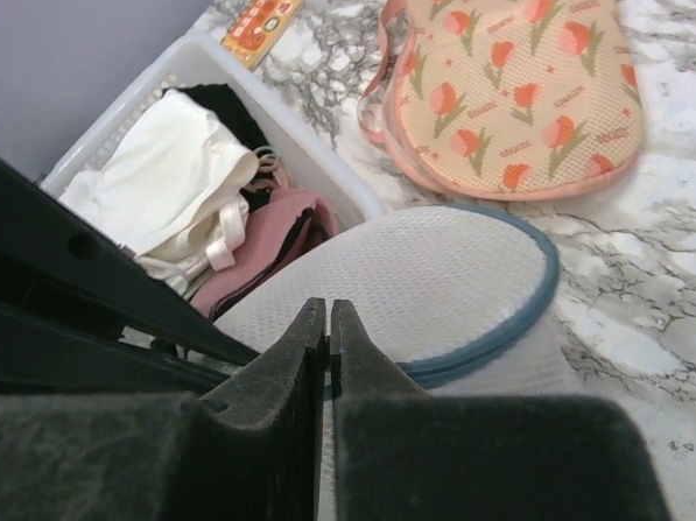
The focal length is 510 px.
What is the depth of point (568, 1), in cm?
38.0
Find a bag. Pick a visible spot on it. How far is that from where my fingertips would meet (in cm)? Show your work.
Where the fingertips would meet: at (329, 307), depth ≈ 14.9 cm
Bag: at (507, 112), depth ≈ 38.5 cm
Forward = object depth - fingertip depth = 38.5 - 14.9 = 23.6 cm
Right of the fingertips ≈ 12.6 cm
Down from the fingertips ≈ -11.9 cm
Distance = √(forward² + right² + down²) = √(23.6² + 12.6² + (-11.9)²) = 29.3 cm
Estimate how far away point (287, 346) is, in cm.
10.3
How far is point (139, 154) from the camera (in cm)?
45.5
